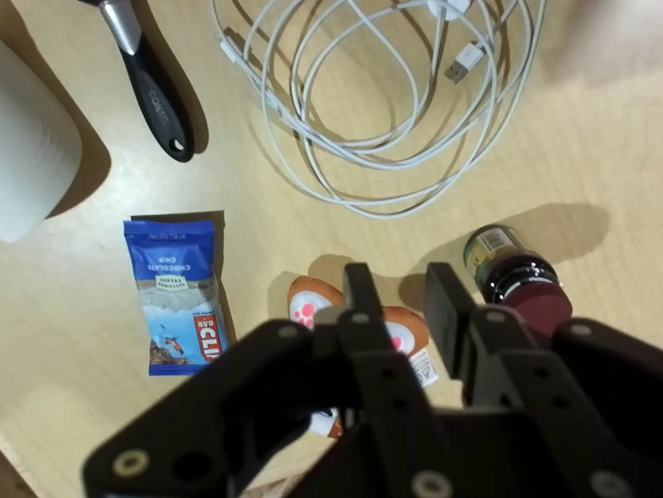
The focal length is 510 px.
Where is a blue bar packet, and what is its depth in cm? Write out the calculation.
Pixel: (170, 246)
Endpoints: (141, 299), (218, 291)
Apparent size = √((218 − 141)² + (299 − 291)²) = 77 px
Actual size ≈ 6.4 cm
Distance = focal length × actual size ÷ apparent size = 510 × 6.4 ÷ 77 = 42.4 cm
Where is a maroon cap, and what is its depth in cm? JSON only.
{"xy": [538, 299], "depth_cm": 29.6}
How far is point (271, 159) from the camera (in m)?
0.379
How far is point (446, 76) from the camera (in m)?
0.351
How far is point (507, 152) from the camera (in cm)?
36.6
